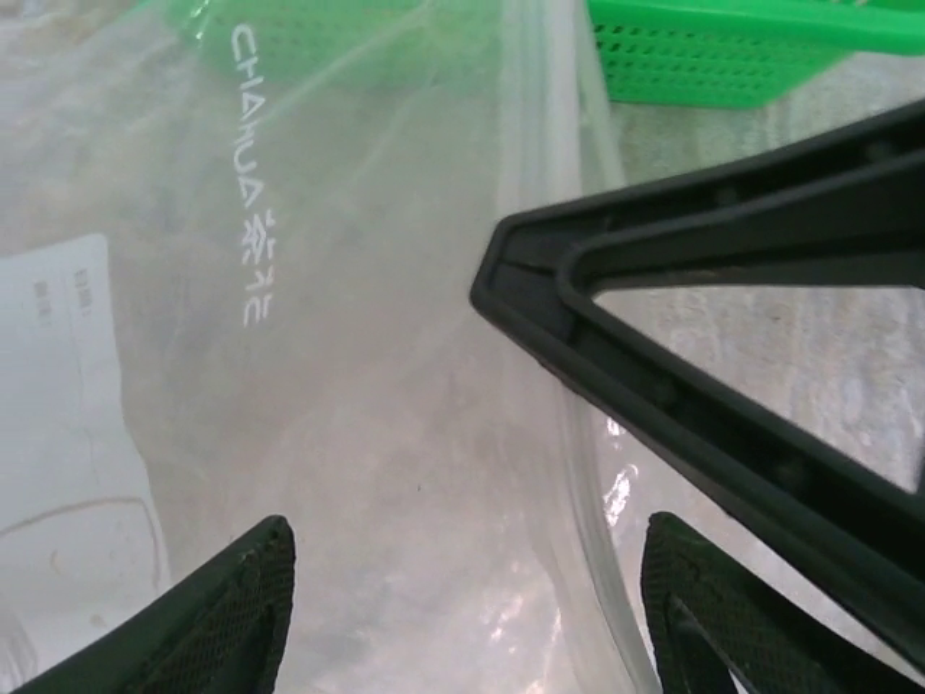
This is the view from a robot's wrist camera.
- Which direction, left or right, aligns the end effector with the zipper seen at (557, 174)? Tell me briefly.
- Confirmed: right.
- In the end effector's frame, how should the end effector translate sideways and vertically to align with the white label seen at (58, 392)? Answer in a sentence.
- You'd move 167 mm left and 48 mm down.
